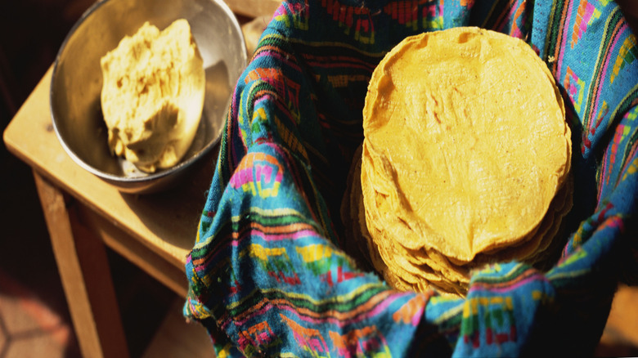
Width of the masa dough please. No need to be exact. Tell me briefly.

The width of the masa dough is 87 mm.

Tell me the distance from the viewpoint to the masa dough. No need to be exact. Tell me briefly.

Seen from the camera, the masa dough lies at a depth of 713 mm.

